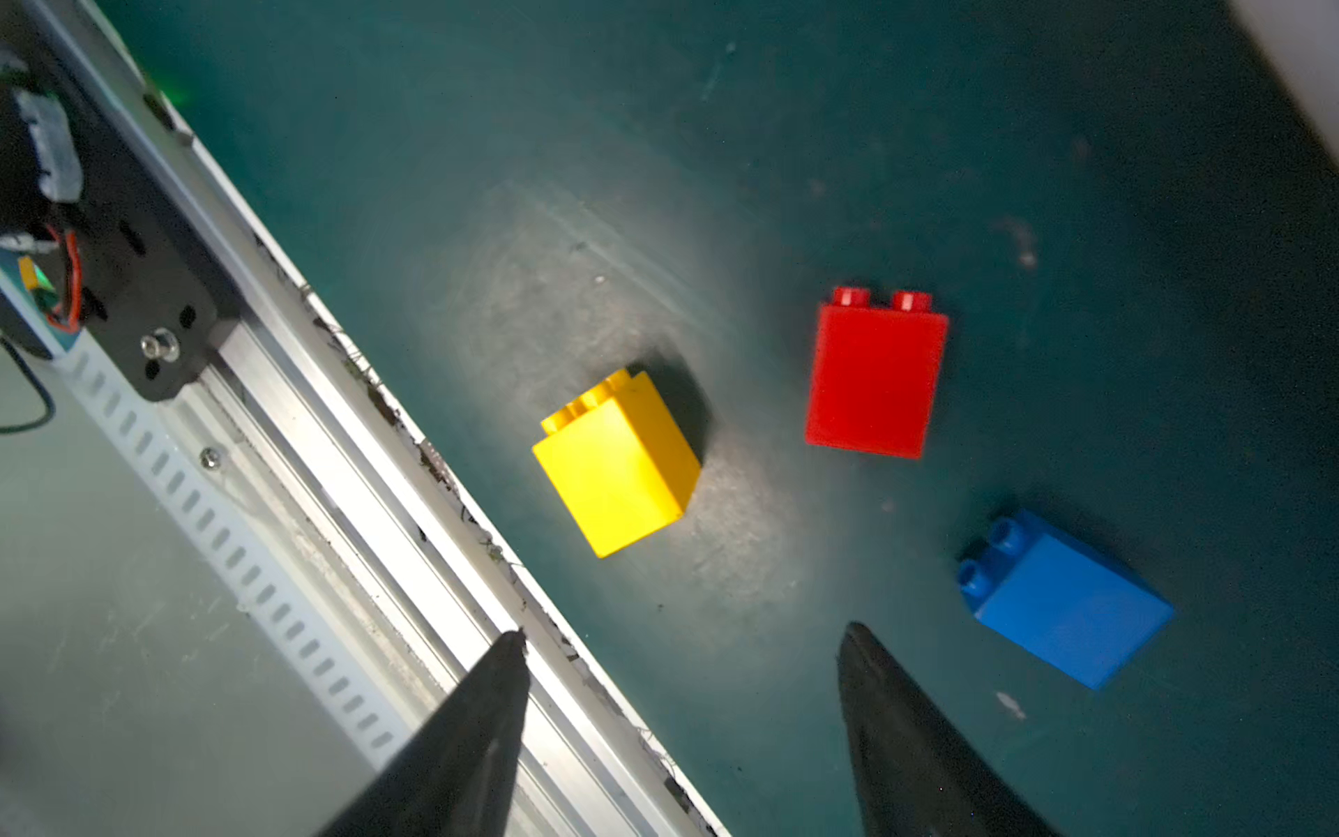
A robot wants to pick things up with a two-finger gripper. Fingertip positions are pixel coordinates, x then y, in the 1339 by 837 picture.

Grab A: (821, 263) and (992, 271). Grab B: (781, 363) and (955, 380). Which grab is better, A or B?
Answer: B

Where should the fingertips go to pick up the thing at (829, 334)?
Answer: [[775, 357], [963, 375]]

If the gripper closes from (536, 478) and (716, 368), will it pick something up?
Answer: Yes

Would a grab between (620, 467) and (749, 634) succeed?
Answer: No

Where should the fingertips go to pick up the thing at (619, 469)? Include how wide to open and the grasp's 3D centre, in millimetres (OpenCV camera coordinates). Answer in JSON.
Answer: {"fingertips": [[619, 323], [623, 555]], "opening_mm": 78, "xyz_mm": [-17, 18, 160]}

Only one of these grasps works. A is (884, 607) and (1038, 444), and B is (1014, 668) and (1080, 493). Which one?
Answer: B

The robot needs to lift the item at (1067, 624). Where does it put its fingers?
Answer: [[985, 649], [1109, 508]]

